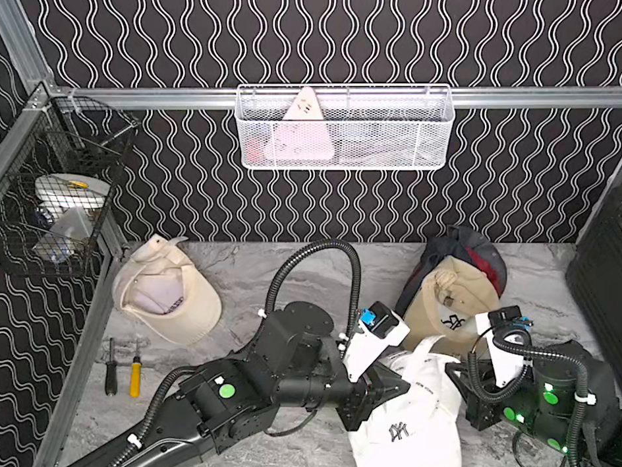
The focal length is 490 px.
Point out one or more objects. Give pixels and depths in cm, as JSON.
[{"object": "cream cap with text", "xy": [157, 286], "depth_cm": 113.8}, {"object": "aluminium back crossbar", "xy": [62, 97], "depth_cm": 92.7}, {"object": "black wire basket", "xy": [55, 191], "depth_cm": 80.9}, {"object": "grey and red cap", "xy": [472, 247], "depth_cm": 116.6}, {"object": "pink triangle card", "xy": [289, 141], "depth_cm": 89.3}]
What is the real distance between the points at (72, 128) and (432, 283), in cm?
79.8
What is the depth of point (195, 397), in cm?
49.6
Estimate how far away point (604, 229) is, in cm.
98.3
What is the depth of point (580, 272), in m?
1.076
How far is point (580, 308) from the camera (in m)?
1.087
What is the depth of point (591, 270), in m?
1.035
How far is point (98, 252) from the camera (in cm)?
123.4
